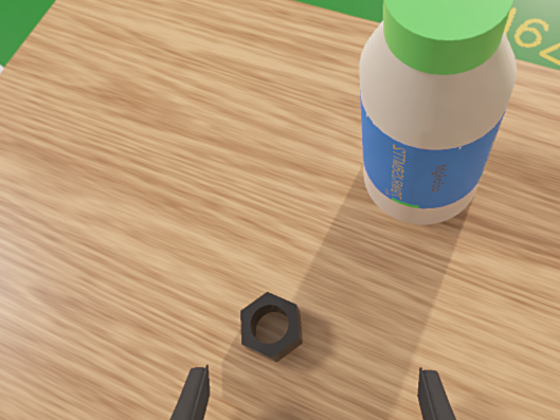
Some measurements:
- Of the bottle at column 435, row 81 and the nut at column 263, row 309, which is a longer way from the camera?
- the nut
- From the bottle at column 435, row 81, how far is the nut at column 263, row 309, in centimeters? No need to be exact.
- 10 cm
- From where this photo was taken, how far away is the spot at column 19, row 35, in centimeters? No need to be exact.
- 28 cm
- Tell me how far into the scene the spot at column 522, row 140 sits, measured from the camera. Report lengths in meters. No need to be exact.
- 0.22 m
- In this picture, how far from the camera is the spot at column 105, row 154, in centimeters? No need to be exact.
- 24 cm
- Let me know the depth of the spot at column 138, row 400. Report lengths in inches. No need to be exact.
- 8 in
